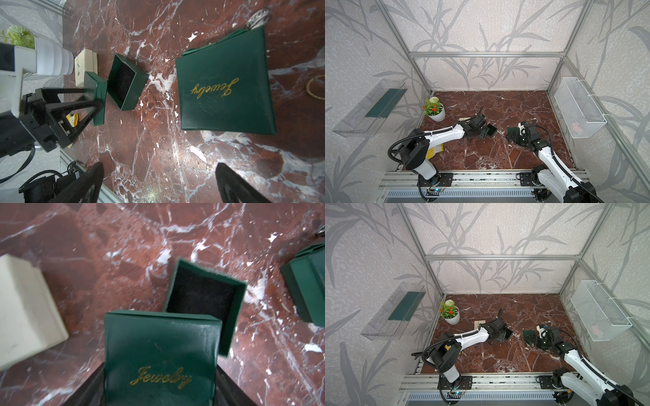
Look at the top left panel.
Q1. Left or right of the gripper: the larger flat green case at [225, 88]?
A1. right

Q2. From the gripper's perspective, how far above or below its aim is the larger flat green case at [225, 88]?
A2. up: 5 cm

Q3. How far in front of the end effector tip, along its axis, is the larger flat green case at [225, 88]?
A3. 4 cm

